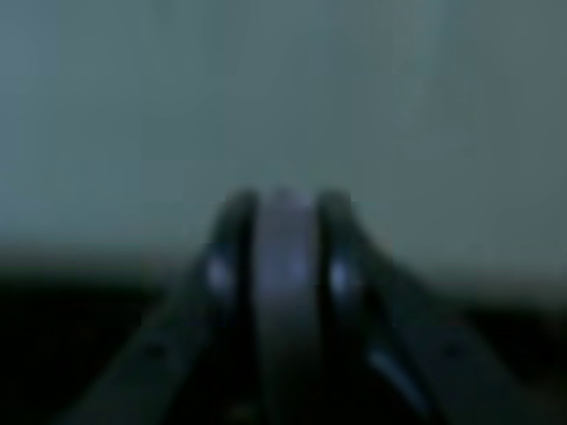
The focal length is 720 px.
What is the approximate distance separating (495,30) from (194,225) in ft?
0.298

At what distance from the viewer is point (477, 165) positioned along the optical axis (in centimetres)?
18.5

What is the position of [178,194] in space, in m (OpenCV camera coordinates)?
(-0.025, -0.004, 0.178)

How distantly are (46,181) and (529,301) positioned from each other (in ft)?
0.410

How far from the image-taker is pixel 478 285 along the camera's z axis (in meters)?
0.183

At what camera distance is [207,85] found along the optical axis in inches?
7.13

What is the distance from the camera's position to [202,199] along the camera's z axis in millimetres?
178

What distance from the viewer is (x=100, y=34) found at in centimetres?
18.0

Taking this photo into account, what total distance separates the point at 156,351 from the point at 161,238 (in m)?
0.094

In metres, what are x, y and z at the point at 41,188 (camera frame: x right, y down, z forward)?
(-0.058, -0.005, 0.175)

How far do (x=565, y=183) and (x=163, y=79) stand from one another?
10.5 centimetres

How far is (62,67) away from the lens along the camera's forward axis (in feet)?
0.586

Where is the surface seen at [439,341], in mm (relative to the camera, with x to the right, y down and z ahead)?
(18, 15, 82)

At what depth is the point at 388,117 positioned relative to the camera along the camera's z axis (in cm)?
18.4

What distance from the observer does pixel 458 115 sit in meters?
0.185

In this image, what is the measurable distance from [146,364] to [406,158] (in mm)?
117

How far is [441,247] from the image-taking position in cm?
18.2
